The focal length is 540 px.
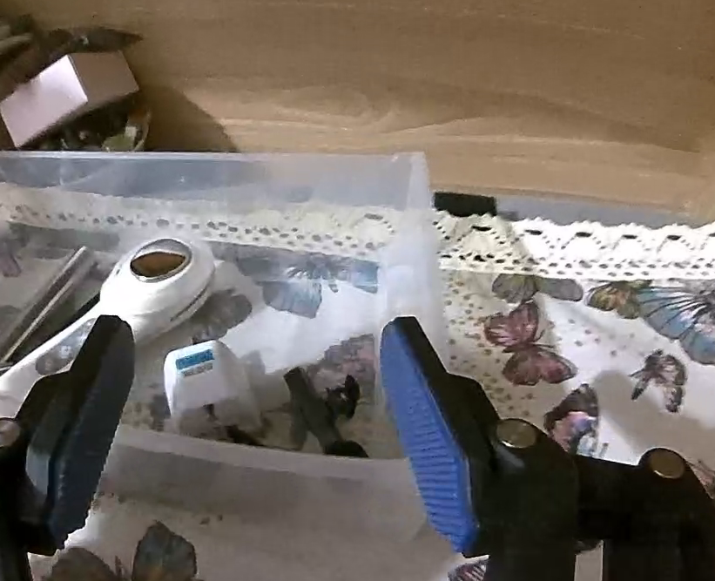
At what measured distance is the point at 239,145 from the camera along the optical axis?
37.8 centimetres

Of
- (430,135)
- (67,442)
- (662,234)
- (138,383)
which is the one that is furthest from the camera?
(430,135)

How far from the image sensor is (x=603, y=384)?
251 mm

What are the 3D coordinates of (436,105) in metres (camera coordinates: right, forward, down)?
(0.055, 0.340, -0.119)

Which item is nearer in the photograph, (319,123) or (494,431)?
(494,431)

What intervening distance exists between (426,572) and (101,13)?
384 millimetres

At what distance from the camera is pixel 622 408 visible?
0.241 m

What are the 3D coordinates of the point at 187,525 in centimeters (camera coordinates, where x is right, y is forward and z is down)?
(-6.4, 20.0, 9.9)

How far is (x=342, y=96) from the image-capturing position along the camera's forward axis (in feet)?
1.121

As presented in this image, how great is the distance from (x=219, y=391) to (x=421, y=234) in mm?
102

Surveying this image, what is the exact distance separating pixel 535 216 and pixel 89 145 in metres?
0.287

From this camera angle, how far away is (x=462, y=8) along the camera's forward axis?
0.950ft

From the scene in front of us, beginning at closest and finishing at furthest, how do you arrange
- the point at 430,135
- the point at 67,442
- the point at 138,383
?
the point at 67,442 → the point at 138,383 → the point at 430,135

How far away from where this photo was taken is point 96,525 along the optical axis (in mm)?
193

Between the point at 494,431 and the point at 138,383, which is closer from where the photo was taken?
the point at 494,431

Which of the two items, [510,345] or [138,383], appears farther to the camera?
[510,345]

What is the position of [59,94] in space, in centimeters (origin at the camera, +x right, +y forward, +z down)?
(-18.2, 27.8, -11.8)

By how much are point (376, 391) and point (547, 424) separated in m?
0.084

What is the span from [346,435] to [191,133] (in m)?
0.255

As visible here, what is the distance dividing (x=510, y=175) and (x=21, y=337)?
0.330 metres

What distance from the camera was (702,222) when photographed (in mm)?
299

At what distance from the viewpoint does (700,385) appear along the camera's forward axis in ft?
0.815

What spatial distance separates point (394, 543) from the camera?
202mm
